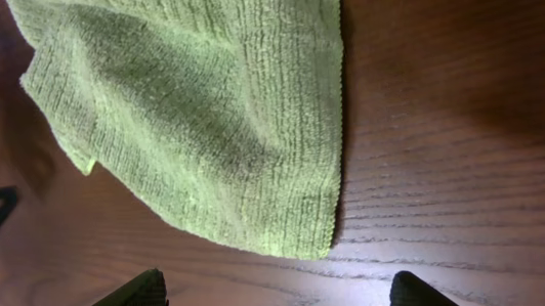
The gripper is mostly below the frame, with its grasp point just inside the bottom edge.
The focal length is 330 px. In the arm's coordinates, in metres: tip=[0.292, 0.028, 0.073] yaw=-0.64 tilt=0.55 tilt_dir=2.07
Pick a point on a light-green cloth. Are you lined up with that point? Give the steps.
Light-green cloth: at (181, 80)
Going straight down, the gripper lands at: (359, 213)
Error right in the picture ≈ -0.108 m
Error up in the picture ≈ 0.068 m
Picture right, in the arm's axes = (cos(yaw), sin(yaw)) = (cos(-0.64), sin(-0.64)) = (0.802, -0.597)
Picture up, in the arm's axes = (-sin(yaw), cos(yaw)) = (0.597, 0.802)
Move = error right × picture right + error up × picture up = -0.108 × (0.802, -0.597) + 0.068 × (0.597, 0.802) = (-0.046, 0.119) m
New position = tip + move = (0.292, 0.028) + (-0.046, 0.119) = (0.246, 0.147) m
Length of the move = √((-0.046)² + 0.119²) = 0.128 m
Lined up (within 0.02 m)? 0.128 ≥ 0.02, so no
